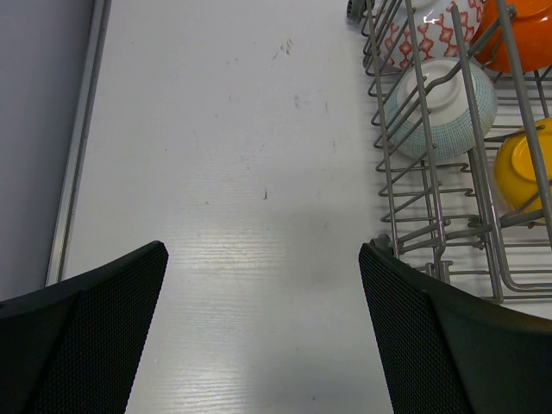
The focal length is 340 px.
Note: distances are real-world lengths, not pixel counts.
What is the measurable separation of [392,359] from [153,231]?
0.334 m

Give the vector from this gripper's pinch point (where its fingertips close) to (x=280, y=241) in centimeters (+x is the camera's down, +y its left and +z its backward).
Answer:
(2.0, -1.3, -24.1)

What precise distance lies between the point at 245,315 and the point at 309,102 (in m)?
0.276

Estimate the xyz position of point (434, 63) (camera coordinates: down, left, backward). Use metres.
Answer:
(-0.143, -0.156, -0.328)

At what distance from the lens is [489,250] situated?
1.247 ft

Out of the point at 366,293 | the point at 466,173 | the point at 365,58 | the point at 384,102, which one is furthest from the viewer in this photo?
the point at 365,58

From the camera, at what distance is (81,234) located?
0.386m

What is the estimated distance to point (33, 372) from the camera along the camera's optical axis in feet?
0.227

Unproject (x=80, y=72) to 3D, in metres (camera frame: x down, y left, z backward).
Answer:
(-0.187, 0.266, -0.457)

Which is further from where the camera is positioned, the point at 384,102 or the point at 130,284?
the point at 384,102

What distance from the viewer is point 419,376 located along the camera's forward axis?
0.088 metres

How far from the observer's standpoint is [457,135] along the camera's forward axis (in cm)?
32.7

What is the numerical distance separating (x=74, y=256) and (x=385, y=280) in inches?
14.77

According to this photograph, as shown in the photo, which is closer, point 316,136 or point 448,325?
point 448,325

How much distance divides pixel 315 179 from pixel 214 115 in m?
0.153

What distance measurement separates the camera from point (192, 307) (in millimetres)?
369

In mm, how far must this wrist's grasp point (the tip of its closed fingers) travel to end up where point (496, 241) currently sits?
146

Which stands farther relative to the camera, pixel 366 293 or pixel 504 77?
pixel 504 77

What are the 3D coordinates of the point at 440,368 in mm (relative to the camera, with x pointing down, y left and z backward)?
(37, -38, -77)

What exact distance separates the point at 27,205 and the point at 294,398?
1.173 ft

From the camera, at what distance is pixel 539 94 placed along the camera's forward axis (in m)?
0.420

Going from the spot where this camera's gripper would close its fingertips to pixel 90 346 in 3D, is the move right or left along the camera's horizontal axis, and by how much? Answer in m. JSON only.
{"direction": "left", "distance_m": 0.044}

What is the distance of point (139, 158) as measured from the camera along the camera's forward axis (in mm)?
413

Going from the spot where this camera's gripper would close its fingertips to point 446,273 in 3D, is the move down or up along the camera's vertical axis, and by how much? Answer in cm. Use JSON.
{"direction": "down", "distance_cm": 2.8}

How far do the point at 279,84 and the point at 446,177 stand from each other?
0.790ft

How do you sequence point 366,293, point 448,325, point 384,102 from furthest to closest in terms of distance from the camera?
point 384,102, point 366,293, point 448,325

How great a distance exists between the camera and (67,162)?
0.425 m
